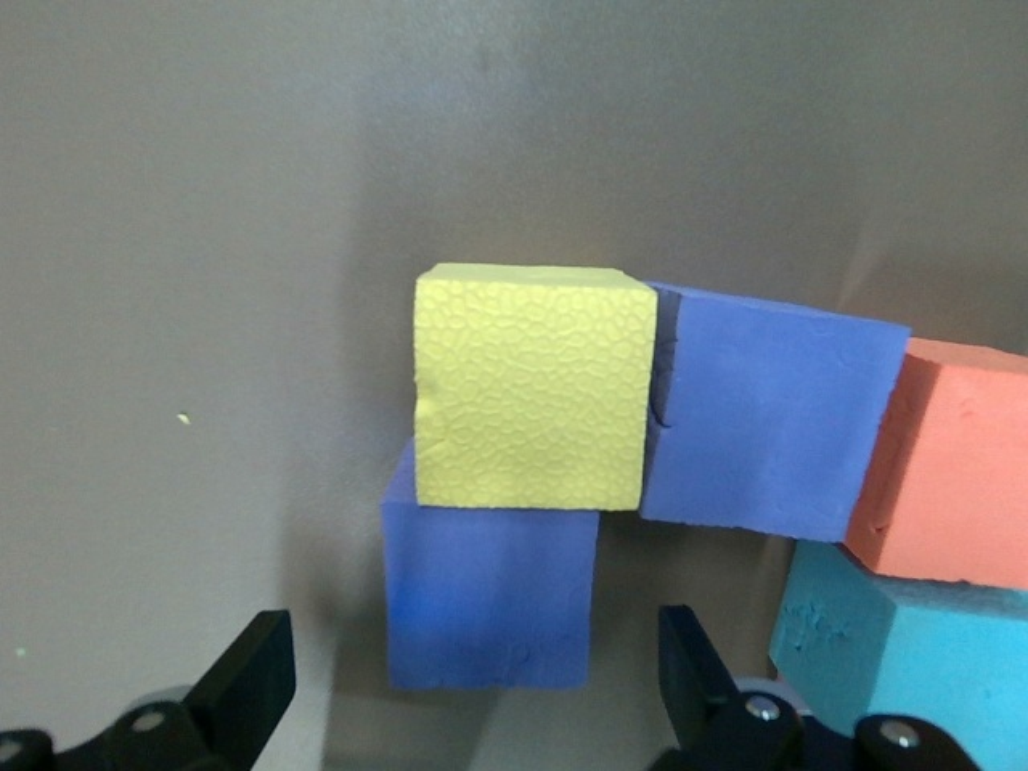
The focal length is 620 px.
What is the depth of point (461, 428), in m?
0.155
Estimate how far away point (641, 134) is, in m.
0.198
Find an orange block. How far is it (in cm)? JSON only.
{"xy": [940, 513], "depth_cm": 16.7}
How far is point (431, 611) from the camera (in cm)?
17.5
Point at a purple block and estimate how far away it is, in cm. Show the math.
Pixel: (487, 585)
Edges: (386, 566), (593, 566)
Size in the image = 593 - 386 = 207 px
Physical size ~ 5.7 cm
Depth = focal length * physical size / size in the image = 620 * 5.7 / 207 = 17.1 cm
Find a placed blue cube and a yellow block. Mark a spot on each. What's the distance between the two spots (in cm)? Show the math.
Placed blue cube: pixel (768, 392), depth ~ 15.7 cm
Yellow block: pixel (534, 357), depth ~ 15.0 cm
Offset in the image plane ~ 6.0 cm
Depth offset = 15.7 - 15.0 = 0.7 cm
Distance = sqrt(offset in the image plane**2 + depth offset**2) = sqrt(6.0**2 + 0.7**2) = 6.0 cm
